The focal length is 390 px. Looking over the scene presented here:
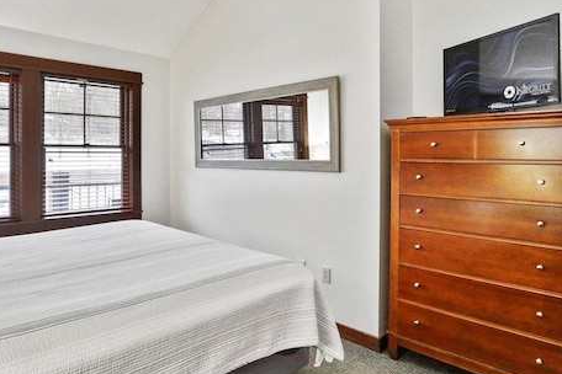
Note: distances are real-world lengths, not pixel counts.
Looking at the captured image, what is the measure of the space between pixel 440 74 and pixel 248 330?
2170 millimetres

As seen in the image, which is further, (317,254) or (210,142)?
(210,142)

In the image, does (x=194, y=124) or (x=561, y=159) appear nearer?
(x=561, y=159)

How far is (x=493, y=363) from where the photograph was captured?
7.02 feet

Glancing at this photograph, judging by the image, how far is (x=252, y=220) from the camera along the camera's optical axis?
3.55 metres

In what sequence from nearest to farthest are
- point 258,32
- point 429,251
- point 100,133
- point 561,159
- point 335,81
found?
point 561,159
point 429,251
point 335,81
point 258,32
point 100,133

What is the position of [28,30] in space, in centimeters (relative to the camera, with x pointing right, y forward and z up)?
(-230, 342, 144)

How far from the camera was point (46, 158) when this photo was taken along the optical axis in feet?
12.1

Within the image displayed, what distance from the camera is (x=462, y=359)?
2245mm

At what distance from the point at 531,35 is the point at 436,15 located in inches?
34.5

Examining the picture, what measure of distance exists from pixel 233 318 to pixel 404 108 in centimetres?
195

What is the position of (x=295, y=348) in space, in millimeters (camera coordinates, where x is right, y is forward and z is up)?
(67, 2010, -795)

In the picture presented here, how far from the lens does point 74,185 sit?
390 cm

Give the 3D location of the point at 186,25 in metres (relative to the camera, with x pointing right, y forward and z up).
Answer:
(-0.99, 3.98, 1.71)

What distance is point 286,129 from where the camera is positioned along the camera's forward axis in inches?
125

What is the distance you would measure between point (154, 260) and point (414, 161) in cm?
159

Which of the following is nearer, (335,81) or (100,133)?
(335,81)

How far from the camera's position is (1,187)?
11.5 feet

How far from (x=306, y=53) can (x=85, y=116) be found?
241cm

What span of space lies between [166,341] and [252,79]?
251 centimetres

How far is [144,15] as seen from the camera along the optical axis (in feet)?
12.1

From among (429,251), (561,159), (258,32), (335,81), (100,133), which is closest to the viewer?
(561,159)

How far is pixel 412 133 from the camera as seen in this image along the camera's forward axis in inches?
93.5
